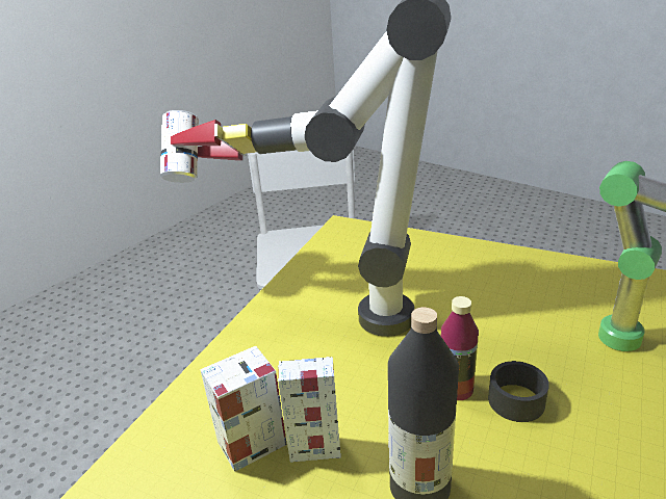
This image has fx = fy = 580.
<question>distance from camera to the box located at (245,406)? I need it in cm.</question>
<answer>83.3 centimetres.</answer>
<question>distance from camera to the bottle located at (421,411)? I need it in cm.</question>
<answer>70.0 centimetres.</answer>
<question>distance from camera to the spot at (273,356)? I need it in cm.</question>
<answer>110.0 centimetres.</answer>
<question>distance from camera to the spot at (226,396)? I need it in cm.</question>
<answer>80.5 centimetres.</answer>
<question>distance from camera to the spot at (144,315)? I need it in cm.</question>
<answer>278.0 centimetres.</answer>
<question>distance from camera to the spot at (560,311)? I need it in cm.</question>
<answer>116.3 centimetres.</answer>
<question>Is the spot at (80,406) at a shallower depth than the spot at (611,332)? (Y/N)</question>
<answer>N.</answer>
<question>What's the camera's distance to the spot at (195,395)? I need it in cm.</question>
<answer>102.3 centimetres.</answer>
